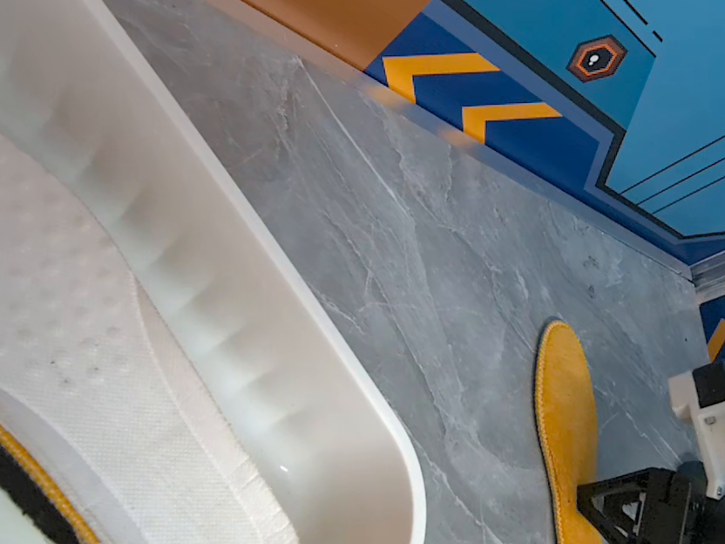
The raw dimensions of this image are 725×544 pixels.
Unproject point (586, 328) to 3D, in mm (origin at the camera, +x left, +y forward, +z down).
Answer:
(-209, 516, 48)

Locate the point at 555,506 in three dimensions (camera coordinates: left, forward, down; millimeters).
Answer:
(-143, 404, 164)

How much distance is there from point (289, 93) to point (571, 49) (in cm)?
21.6

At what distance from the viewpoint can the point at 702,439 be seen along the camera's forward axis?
0.36 m

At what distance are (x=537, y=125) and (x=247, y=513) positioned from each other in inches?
16.10

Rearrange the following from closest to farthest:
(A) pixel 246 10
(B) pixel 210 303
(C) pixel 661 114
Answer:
(B) pixel 210 303
(A) pixel 246 10
(C) pixel 661 114

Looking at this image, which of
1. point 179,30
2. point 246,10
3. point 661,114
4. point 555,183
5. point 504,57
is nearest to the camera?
point 179,30

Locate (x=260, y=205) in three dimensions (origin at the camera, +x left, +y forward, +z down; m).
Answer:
(0.052, 0.354, -0.033)

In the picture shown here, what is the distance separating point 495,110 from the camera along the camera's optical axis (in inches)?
20.10

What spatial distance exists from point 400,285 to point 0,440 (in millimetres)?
229

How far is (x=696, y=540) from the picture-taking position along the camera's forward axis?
32.5cm

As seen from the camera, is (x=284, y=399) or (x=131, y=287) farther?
(x=284, y=399)

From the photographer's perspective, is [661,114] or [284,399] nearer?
[284,399]

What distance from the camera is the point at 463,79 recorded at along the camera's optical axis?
483 millimetres

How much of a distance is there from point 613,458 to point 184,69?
0.42 m

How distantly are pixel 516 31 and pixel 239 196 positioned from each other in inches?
10.96

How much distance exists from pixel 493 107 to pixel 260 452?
342 mm

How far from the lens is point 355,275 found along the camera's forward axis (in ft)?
1.23

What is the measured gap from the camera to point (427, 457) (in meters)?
0.35

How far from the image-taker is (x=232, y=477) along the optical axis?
0.816 feet

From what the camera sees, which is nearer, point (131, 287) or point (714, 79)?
point (131, 287)

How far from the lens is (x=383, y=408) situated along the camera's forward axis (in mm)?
261

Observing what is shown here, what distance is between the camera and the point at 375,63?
0.47 m
